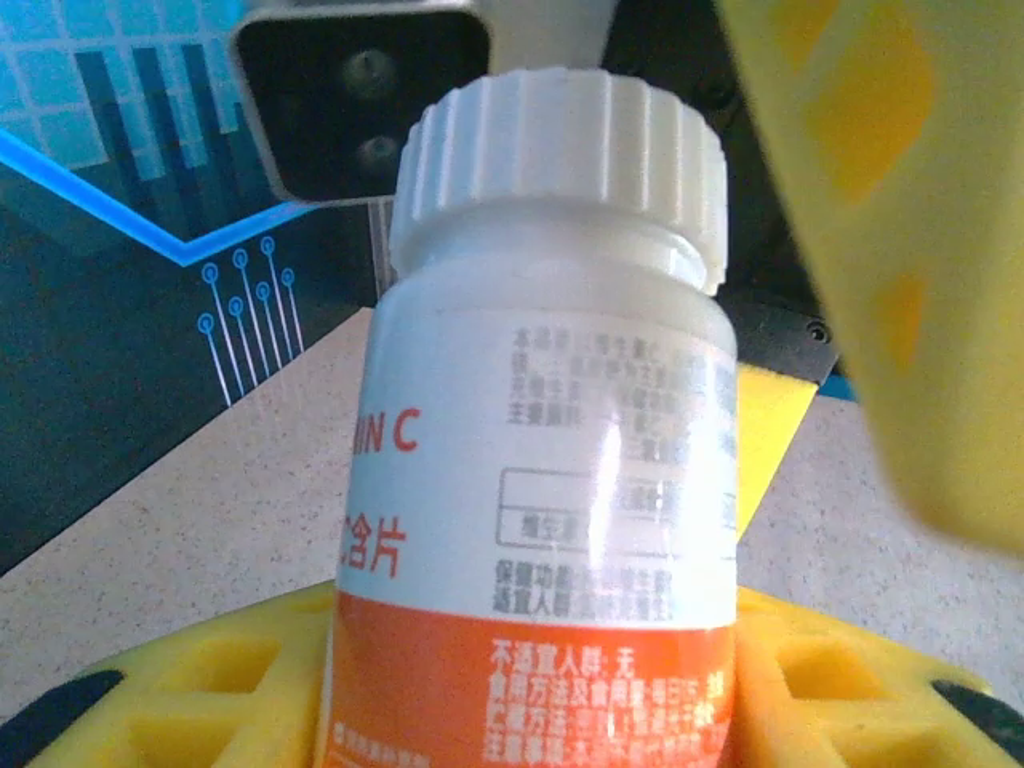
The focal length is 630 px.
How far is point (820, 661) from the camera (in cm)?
7.1
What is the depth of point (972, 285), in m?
0.035
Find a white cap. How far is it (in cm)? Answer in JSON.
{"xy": [596, 136], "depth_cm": 5.9}
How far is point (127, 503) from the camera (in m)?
0.466
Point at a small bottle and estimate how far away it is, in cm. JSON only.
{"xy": [535, 615], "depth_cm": 4.9}
